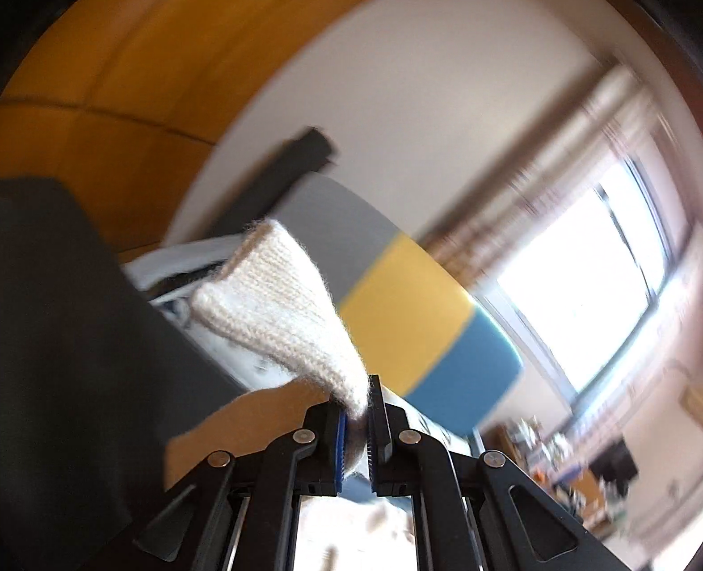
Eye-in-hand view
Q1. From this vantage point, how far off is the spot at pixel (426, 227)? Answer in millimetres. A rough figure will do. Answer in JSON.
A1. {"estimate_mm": 1103}

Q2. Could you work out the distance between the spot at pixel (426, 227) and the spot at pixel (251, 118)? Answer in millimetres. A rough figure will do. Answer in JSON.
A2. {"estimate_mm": 961}

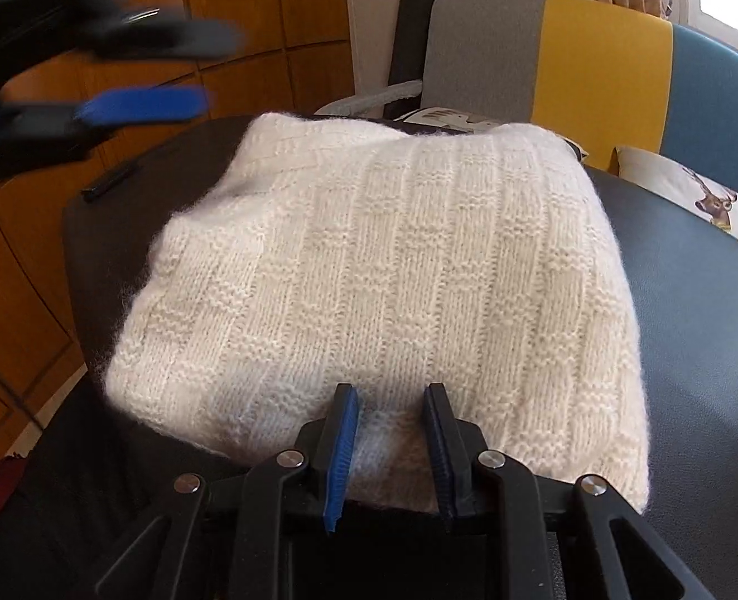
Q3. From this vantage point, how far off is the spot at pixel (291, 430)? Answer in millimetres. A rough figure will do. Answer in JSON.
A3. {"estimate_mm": 120}

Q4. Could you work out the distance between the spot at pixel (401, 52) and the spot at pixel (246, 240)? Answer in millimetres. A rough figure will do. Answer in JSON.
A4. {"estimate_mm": 1251}

